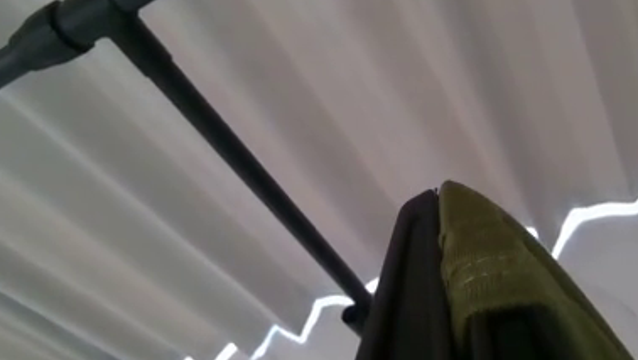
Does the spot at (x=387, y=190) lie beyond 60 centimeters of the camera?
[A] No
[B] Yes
[B] Yes
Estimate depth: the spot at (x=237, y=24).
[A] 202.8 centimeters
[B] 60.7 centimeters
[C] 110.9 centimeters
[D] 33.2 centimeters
[C] 110.9 centimeters
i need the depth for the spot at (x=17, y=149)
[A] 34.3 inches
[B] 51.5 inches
[B] 51.5 inches
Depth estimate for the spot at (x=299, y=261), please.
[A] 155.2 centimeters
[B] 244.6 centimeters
[A] 155.2 centimeters
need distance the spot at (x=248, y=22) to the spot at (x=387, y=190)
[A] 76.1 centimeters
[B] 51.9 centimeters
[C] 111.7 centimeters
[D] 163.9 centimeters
[B] 51.9 centimeters
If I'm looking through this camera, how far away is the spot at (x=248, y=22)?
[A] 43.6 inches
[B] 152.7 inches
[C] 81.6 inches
[A] 43.6 inches
